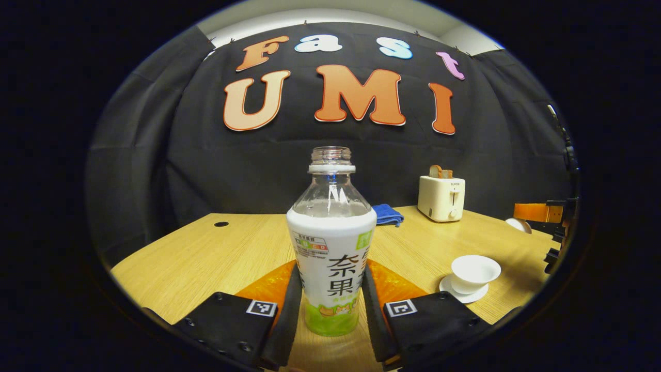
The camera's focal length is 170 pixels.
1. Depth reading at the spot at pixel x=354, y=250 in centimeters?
9
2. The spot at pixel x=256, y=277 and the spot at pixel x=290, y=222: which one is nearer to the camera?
spot at pixel x=290, y=222
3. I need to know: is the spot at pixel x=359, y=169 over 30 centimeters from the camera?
yes
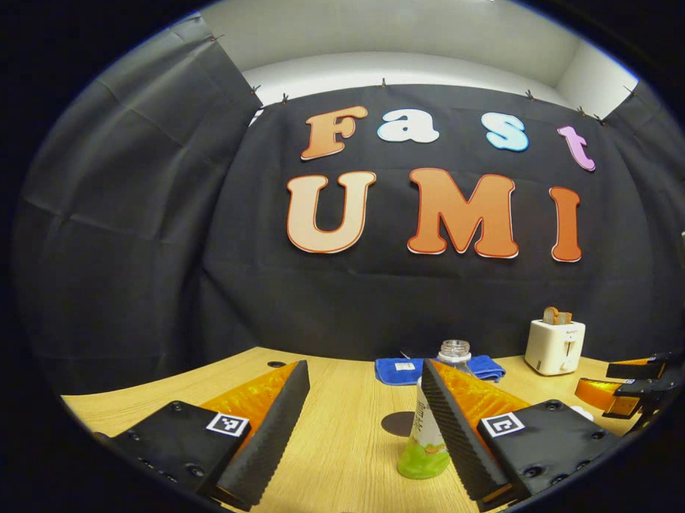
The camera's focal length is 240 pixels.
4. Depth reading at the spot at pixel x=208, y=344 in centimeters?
74
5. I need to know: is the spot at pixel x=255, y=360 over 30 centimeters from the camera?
yes
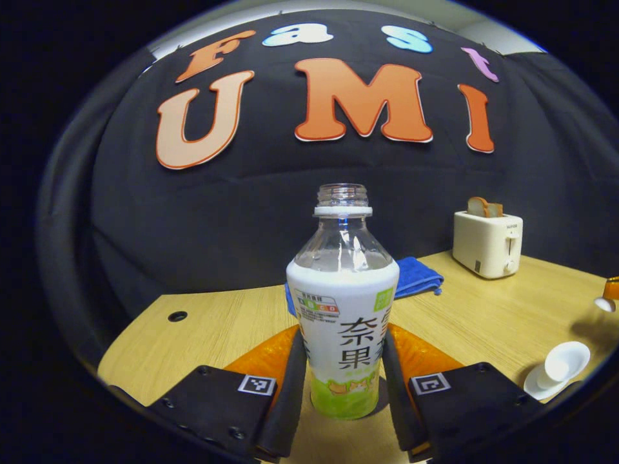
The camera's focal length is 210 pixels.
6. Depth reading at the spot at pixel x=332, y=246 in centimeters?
10
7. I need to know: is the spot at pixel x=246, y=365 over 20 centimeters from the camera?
no
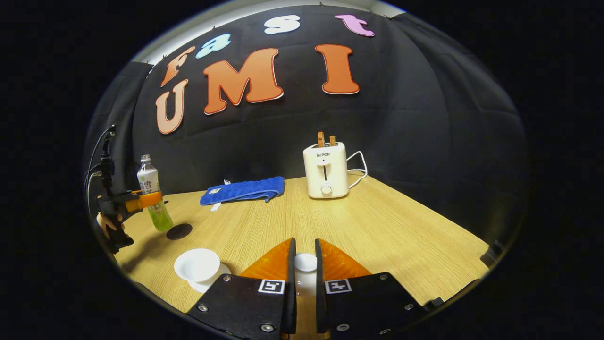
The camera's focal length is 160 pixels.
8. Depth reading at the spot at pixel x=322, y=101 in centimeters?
57
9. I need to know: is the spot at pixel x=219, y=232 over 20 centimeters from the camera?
yes
